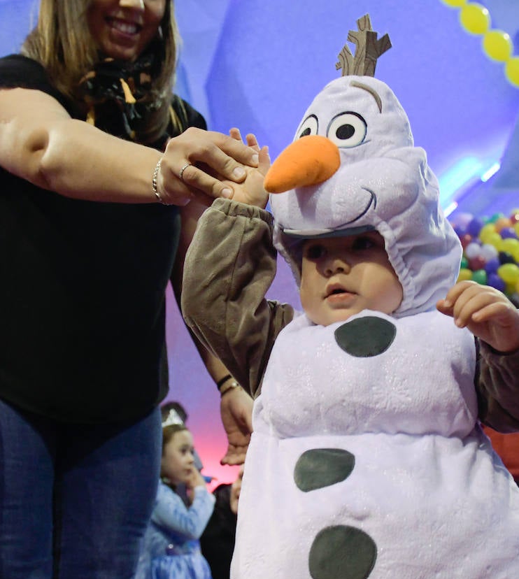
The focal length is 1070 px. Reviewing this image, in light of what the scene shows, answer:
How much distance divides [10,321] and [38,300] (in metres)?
0.05

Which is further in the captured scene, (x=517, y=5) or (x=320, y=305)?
(x=517, y=5)

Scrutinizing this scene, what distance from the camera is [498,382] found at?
123cm

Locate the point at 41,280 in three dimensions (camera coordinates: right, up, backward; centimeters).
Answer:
(-30, 1, -144)

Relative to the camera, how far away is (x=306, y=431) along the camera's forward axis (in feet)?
4.20

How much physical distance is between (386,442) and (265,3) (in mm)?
6869

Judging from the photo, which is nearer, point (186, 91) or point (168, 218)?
point (168, 218)

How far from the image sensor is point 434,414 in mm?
1240

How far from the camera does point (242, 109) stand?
26.3 ft

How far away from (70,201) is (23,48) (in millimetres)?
280

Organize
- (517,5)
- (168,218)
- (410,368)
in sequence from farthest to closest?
(517,5)
(168,218)
(410,368)

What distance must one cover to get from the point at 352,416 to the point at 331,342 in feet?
0.31

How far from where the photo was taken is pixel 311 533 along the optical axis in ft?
3.88

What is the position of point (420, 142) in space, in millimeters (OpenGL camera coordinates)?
(1190, 1090, -8067)

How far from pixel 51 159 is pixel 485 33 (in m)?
4.47

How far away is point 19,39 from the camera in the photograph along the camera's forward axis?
7.76 m

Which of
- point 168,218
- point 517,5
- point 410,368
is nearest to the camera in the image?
point 410,368

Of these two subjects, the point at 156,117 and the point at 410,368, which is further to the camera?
the point at 156,117

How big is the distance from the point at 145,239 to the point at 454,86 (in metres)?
6.77

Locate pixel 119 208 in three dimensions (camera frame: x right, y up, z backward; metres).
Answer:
(-0.20, 0.11, -1.50)

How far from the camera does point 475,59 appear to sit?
796 cm

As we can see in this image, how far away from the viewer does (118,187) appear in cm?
120

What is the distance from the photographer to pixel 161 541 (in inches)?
134
